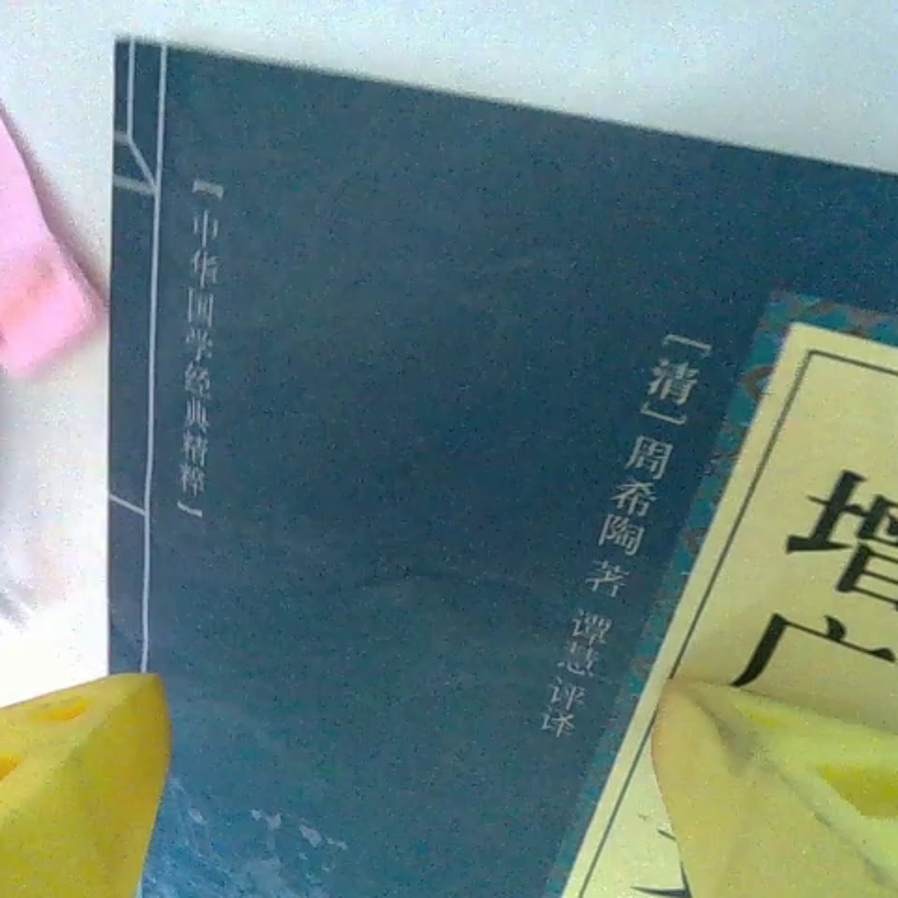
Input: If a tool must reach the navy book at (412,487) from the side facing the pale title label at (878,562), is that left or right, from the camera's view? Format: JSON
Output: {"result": "right"}
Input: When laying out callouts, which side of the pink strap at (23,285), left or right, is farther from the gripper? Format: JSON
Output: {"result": "left"}
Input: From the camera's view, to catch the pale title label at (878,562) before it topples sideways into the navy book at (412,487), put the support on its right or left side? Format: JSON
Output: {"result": "left"}
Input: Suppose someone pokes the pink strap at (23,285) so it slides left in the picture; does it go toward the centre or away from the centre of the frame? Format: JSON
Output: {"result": "away from the centre"}
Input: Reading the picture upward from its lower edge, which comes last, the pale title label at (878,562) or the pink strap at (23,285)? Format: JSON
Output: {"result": "the pink strap"}
